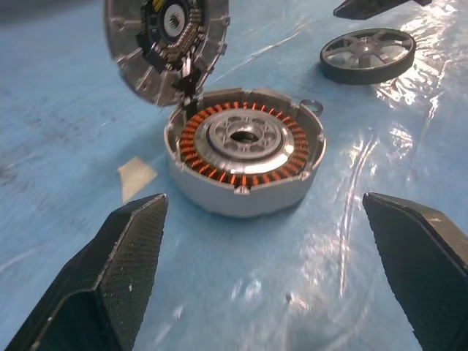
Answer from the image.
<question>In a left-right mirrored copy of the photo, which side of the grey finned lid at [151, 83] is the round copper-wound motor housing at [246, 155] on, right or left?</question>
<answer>Left.</answer>
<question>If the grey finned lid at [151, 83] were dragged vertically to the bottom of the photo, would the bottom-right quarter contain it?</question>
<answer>No.</answer>
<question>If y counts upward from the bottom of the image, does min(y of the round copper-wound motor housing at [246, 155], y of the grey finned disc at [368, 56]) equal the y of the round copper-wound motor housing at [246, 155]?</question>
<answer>Yes.</answer>
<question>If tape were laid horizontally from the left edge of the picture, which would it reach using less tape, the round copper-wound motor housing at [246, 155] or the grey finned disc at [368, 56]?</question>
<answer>The round copper-wound motor housing.</answer>
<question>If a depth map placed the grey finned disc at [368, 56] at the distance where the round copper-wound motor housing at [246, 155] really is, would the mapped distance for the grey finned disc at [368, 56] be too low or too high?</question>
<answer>Too low.</answer>
